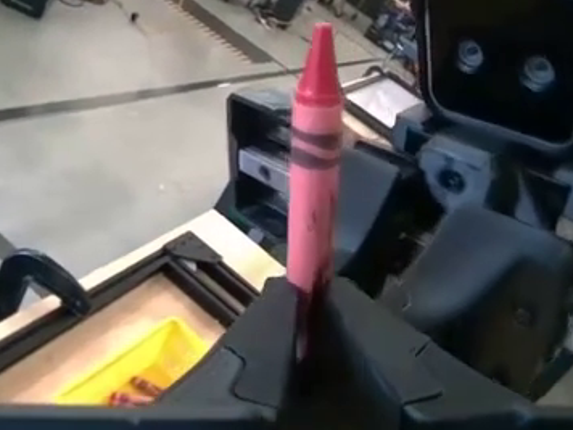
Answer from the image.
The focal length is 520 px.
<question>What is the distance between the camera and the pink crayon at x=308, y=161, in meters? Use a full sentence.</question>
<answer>From the lens, the pink crayon at x=308, y=161 is about 0.09 meters away.</answer>
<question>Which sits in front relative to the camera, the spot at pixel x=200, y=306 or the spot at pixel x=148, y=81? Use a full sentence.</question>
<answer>Of the spot at pixel x=200, y=306 and the spot at pixel x=148, y=81, the one in front from the camera's view is the spot at pixel x=200, y=306.</answer>
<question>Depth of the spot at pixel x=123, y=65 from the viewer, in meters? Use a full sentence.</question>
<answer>Along the camera's viewing axis, the spot at pixel x=123, y=65 is 3.14 meters out.</answer>
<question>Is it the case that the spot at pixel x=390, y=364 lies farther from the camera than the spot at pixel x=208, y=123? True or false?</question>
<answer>false</answer>
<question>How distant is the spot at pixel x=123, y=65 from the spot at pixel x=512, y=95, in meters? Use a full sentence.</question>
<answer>The 3D distance between the spot at pixel x=512, y=95 and the spot at pixel x=123, y=65 comes to 3.30 meters.</answer>
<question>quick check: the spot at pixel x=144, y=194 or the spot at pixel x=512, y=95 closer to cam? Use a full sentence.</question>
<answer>Between the spot at pixel x=144, y=194 and the spot at pixel x=512, y=95, the one more in the foreground is the spot at pixel x=512, y=95.</answer>
